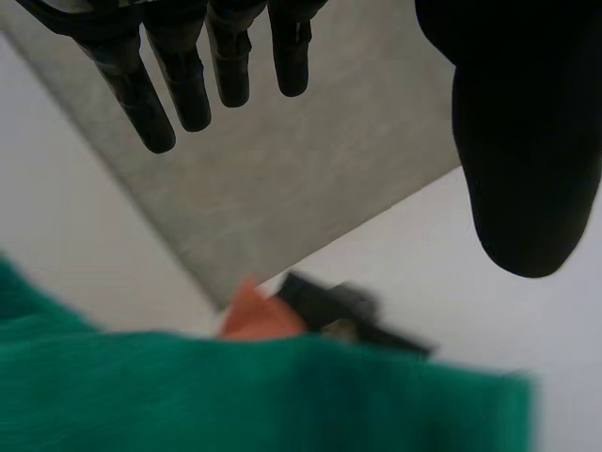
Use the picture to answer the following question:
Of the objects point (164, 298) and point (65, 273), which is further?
point (164, 298)

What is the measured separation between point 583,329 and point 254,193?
0.55 metres

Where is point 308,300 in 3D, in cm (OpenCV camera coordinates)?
(0.8, 8.2, 42.6)

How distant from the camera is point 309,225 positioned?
737mm

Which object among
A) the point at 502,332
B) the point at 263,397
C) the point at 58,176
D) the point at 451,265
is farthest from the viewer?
the point at 58,176

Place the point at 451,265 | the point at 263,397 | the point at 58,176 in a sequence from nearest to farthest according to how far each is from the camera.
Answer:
the point at 263,397 < the point at 451,265 < the point at 58,176

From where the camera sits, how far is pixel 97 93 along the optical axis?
2.093 feet

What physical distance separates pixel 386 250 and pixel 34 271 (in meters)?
0.49

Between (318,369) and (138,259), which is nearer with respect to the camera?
(318,369)

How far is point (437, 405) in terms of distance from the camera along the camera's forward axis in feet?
0.80

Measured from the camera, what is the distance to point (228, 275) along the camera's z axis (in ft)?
2.48

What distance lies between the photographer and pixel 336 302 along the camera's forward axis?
387mm

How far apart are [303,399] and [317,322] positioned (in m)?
0.15

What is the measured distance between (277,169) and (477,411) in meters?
0.55

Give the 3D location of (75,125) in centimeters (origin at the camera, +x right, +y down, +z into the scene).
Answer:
(-40.1, -18.3, 64.8)

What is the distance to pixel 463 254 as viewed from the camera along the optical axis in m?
0.46

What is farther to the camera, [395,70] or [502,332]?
[395,70]

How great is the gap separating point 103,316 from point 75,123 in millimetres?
355

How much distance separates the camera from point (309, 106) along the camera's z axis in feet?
2.20

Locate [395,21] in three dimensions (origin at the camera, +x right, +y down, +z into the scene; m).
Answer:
(0.163, -0.362, 0.638)

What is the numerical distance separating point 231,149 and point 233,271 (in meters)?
0.25

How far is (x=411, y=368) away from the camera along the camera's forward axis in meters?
0.26

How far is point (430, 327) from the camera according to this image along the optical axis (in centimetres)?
37.8
